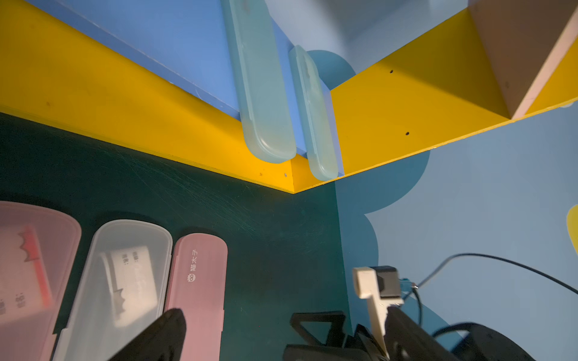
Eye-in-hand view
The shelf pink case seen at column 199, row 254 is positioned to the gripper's left.
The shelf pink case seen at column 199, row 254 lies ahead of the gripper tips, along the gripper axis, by 6.0 inches.
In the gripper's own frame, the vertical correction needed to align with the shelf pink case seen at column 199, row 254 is 4.1 inches down.
